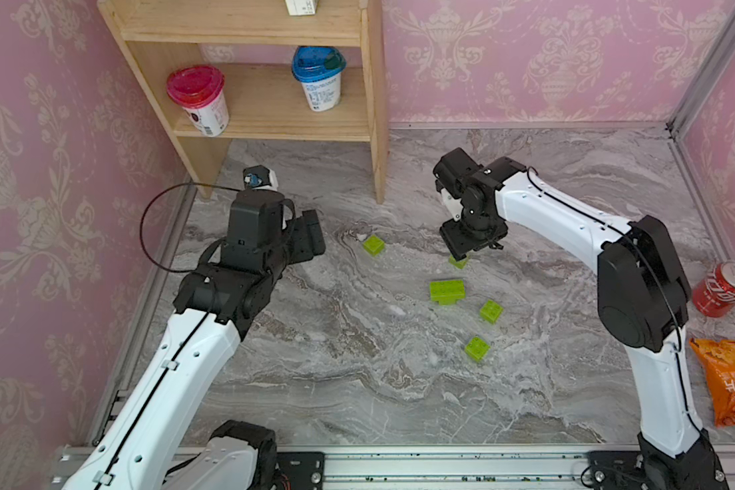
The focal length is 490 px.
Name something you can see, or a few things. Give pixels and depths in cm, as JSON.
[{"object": "green lego brick", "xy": [491, 311], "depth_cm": 90.5}, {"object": "green lego brick", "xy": [477, 348], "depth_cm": 86.8}, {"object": "green lego brick", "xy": [374, 245], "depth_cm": 99.8}, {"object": "red soda can", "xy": [731, 281], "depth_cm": 84.2}, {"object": "wooden shelf unit", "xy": [214, 74], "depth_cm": 86.5}, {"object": "blue lid cup", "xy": [319, 76], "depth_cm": 88.1}]
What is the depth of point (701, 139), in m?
1.182
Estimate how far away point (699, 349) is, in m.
0.833
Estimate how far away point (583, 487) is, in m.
0.742
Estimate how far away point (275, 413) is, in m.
0.818
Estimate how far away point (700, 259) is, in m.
0.992
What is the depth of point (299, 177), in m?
1.133
